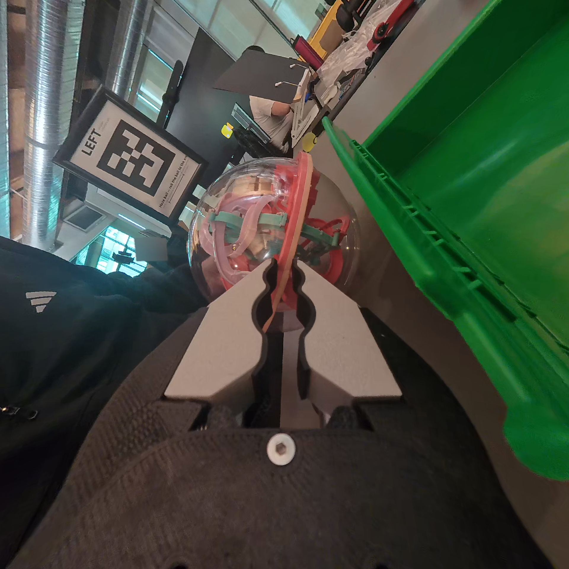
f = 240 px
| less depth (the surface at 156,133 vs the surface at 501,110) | The surface at 501,110. |
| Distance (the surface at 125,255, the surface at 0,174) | 212.8 centimetres. |
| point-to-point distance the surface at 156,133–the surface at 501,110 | 80.3 centimetres. |
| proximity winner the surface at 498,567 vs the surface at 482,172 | The surface at 498,567. |
